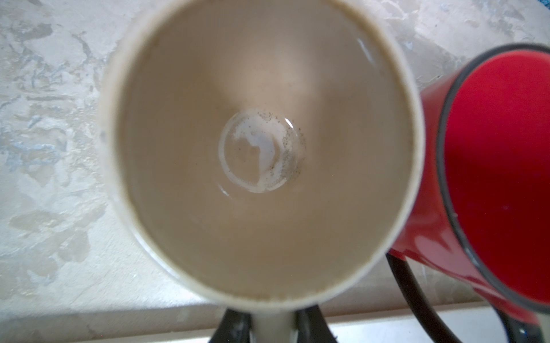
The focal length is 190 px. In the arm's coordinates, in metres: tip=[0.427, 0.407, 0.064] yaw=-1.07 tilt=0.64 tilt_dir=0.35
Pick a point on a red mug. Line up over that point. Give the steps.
Red mug: at (490, 163)
Going straight down, the gripper lands at: (269, 279)
Gap right in the image ≈ 0.127 m
Gap up in the image ≈ 0.055 m
Image right, in the arm's axes = (cos(yaw), sin(yaw)) = (cos(-1.07), sin(-1.07)) = (0.480, -0.877)
Image up, in the arm's axes = (-sin(yaw), cos(yaw)) = (0.877, 0.480)
Move = gap right × image right + gap up × image up = 0.127 × (0.480, -0.877) + 0.055 × (0.877, 0.480) = (0.109, -0.085) m
Goal = tip + move = (0.427, 0.407) + (0.109, -0.085) = (0.536, 0.322) m
Distance to move = √(0.109² + (-0.085)²) = 0.138 m
Lined up before moving (within 0.02 m)? 0.138 ≥ 0.02, so no
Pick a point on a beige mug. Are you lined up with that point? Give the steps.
Beige mug: at (261, 149)
Going straight down, the gripper lands at: (269, 279)
Gap right in the image ≈ -0.002 m
Gap up in the image ≈ 0.069 m
Image right, in the arm's axes = (cos(yaw), sin(yaw)) = (cos(-1.07), sin(-1.07)) = (0.480, -0.877)
Image up, in the arm's axes = (-sin(yaw), cos(yaw)) = (0.877, 0.480)
Move = gap right × image right + gap up × image up = -0.002 × (0.480, -0.877) + 0.069 × (0.877, 0.480) = (0.060, 0.035) m
Goal = tip + move = (0.427, 0.407) + (0.060, 0.035) = (0.487, 0.442) m
Distance to move = √(0.060² + 0.035²) = 0.069 m
Lined up (within 0.02 m)? 0.069 ≥ 0.02, so no
